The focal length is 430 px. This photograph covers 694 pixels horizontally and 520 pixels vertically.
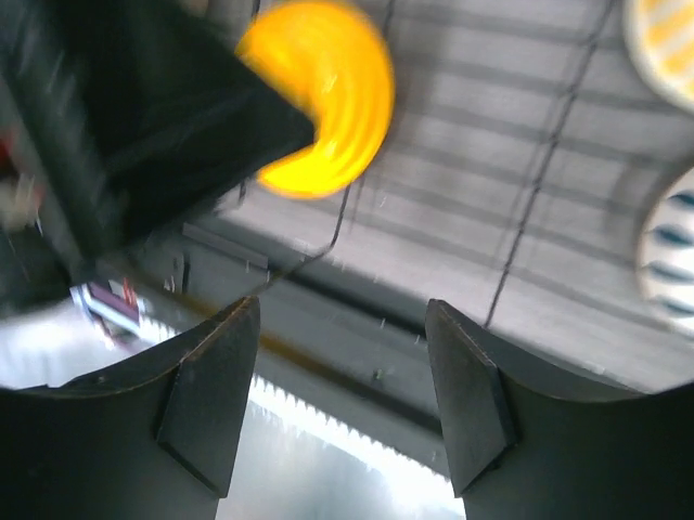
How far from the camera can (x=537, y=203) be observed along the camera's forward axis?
0.267m

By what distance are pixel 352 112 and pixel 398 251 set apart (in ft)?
0.364

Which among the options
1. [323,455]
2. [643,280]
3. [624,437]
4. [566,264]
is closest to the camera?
[624,437]

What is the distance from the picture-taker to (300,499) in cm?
40.8

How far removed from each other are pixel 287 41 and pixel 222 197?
150 mm

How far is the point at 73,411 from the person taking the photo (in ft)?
0.162

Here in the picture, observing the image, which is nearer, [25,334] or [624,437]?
[624,437]

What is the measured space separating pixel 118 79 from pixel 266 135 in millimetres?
45

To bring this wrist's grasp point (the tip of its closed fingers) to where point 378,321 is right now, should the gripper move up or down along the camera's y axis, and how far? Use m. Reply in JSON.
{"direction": "down", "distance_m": 0.030}

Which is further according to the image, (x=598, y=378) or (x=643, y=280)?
(x=598, y=378)

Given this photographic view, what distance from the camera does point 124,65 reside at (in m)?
0.089

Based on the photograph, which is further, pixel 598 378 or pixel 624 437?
pixel 598 378

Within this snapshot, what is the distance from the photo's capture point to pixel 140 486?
2.71 inches

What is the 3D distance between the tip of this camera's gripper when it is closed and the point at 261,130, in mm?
65

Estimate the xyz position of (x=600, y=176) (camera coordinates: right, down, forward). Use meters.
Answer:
(0.149, -0.050, 0.250)

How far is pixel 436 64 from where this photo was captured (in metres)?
0.273

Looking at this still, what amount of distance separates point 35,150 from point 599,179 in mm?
271

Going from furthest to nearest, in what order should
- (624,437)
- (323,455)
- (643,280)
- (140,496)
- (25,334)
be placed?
(25,334) → (323,455) → (643,280) → (140,496) → (624,437)

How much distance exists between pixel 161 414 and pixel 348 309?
270mm

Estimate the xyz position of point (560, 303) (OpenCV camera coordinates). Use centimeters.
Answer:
(13.8, 2.9, 27.5)

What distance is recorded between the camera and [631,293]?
10.11 inches

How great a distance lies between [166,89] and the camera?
0.323 feet

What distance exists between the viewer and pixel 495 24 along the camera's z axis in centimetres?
25.4

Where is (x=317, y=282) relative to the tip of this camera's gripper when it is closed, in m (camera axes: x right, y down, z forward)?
(-0.023, 0.001, 0.203)

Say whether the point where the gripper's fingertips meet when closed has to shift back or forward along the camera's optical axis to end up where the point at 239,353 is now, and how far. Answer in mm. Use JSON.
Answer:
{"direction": "back", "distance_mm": 27}

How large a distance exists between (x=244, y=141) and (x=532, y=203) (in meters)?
0.207

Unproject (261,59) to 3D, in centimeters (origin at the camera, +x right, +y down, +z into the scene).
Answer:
(-4.9, -11.3, 23.7)
